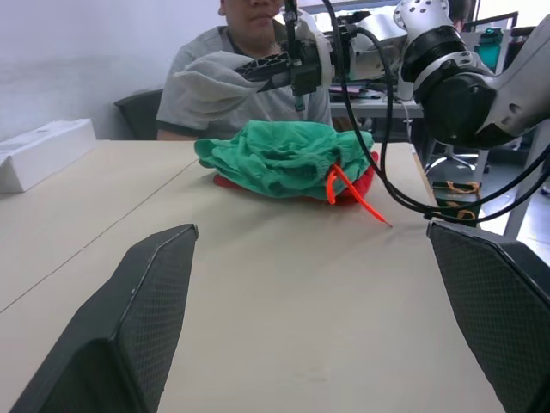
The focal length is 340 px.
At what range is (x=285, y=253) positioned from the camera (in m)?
0.350

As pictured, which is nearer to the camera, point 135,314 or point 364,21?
point 135,314

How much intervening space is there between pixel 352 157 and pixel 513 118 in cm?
18.8

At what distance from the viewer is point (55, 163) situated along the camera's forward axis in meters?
0.637

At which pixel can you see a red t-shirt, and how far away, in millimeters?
(357, 182), 445 millimeters

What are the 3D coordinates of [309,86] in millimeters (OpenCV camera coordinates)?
(39, -129, 368)

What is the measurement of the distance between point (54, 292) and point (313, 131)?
1.418ft

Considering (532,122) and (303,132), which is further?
(303,132)

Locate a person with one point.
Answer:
(250,52)

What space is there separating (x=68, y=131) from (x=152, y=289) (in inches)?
29.58

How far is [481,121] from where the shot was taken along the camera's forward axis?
0.993 feet

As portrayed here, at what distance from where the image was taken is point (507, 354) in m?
0.067

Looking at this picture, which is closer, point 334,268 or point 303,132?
point 334,268

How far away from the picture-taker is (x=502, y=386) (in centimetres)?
6.9

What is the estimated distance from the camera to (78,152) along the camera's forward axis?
0.713 metres

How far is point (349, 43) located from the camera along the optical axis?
35.6 cm

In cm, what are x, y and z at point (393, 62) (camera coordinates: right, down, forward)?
(12.7, -15.3, 36.2)

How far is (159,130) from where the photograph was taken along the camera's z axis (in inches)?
33.72
